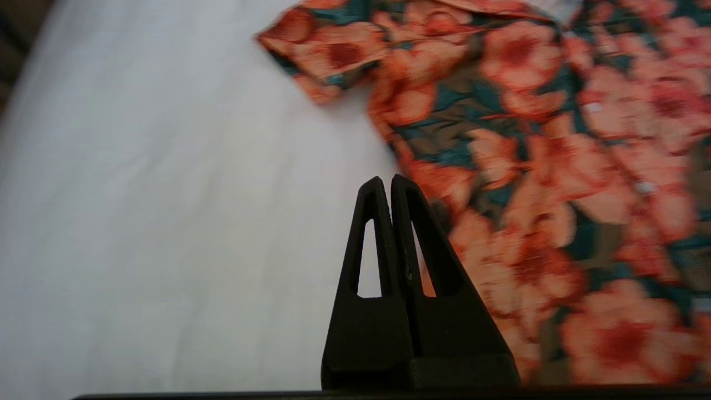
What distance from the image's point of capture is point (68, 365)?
300 mm

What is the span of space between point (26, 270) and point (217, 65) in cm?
28.0

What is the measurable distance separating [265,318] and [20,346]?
20.6 centimetres

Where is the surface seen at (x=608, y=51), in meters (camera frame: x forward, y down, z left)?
(0.441, -0.190, -0.312)

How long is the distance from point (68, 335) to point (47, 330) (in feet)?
0.060

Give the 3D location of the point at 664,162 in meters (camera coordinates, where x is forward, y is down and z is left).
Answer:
(0.386, -0.047, -0.334)

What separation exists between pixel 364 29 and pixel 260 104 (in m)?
0.153

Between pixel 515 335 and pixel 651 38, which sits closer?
pixel 515 335

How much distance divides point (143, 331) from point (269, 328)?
0.108 metres

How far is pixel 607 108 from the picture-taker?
41.1 cm

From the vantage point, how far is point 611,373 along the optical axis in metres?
0.316

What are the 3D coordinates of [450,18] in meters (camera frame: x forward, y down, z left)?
(0.459, -0.240, -0.121)

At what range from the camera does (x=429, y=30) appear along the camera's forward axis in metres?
0.448

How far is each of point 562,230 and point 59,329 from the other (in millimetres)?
463

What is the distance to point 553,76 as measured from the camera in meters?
0.420

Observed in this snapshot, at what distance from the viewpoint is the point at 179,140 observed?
1.247 feet

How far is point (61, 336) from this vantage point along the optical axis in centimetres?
30.4

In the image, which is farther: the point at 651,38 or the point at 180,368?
the point at 651,38

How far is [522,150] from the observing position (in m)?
0.368

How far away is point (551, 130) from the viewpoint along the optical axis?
0.390 meters
